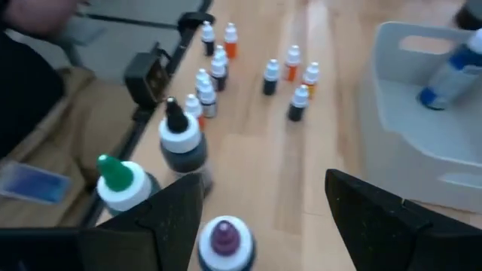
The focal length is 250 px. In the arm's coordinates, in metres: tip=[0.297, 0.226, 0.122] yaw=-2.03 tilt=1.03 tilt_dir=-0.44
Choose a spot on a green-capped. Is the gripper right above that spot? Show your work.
Green-capped: pixel (117, 174)
Going straight down, the gripper lands at: (259, 251)
Error right in the picture ≈ -0.079 m
Error up in the picture ≈ 0.013 m
Picture right, in the arm's axes = (cos(yaw), sin(yaw)) = (cos(-2.03), sin(-2.03)) = (-0.443, -0.896)
Picture up, in the arm's axes = (-sin(yaw), cos(yaw)) = (0.896, -0.443)
Move = error right * picture right + error up * picture up = -0.079 * (-0.443, -0.896) + 0.013 * (0.896, -0.443) = (0.047, 0.065) m
Goal = tip + move = (0.297, 0.226) + (0.047, 0.065) = (0.344, 0.291) m
Length of the move = sqrt(0.047^2 + 0.065^2) = 0.080 m
Lined up (within 0.02 m)? 0.080 >= 0.02, so no
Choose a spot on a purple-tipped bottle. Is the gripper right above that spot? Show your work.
Purple-tipped bottle: pixel (227, 244)
Going straight down, the gripper lands at: (259, 251)
Error right in the picture ≈ -0.019 m
Error up in the picture ≈ -0.022 m, ignoring height (the point only appears above the landing spot because of the viewpoint)
Picture right, in the arm's axes = (cos(yaw), sin(yaw)) = (cos(-2.03), sin(-2.03)) = (-0.443, -0.896)
Picture up, in the arm's axes = (-sin(yaw), cos(yaw)) = (0.896, -0.443)
Move = error right * picture right + error up * picture up = -0.019 * (-0.443, -0.896) + (-0.022) * (0.896, -0.443) = (-0.011, 0.027) m
Goal = tip + move = (0.297, 0.226) + (-0.011, 0.027) = (0.286, 0.253) m
Length of the move = sqrt((-0.011)^2 + 0.027^2) = 0.029 m
Lined up (within 0.02 m)? 0.029 >= 0.02, so no
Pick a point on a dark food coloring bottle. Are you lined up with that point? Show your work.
Dark food coloring bottle: pixel (183, 139)
Going straight down, the gripper lands at: (259, 251)
Error right in the picture ≈ -0.052 m
Error up in the picture ≈ 0.048 m
Picture right, in the arm's axes = (cos(yaw), sin(yaw)) = (cos(-2.03), sin(-2.03)) = (-0.443, -0.896)
Picture up, in the arm's axes = (-sin(yaw), cos(yaw)) = (0.896, -0.443)
Move = error right * picture right + error up * picture up = -0.052 * (-0.443, -0.896) + 0.048 * (0.896, -0.443) = (0.066, 0.025) m
Goal = tip + move = (0.297, 0.226) + (0.066, 0.025) = (0.363, 0.251) m
Length of the move = sqrt(0.066^2 + 0.025^2) = 0.071 m
Lined up (within 0.02 m)? 0.071 >= 0.02, so no
